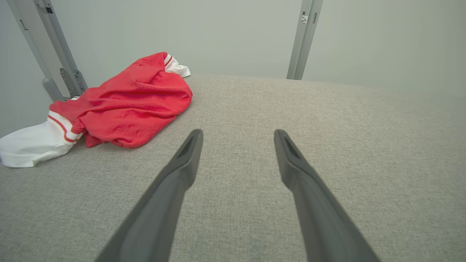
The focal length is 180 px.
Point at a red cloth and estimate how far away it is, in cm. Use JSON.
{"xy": [123, 110], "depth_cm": 24.2}
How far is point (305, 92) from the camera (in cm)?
37.7
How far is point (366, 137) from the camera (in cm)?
25.7
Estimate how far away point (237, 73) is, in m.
0.77
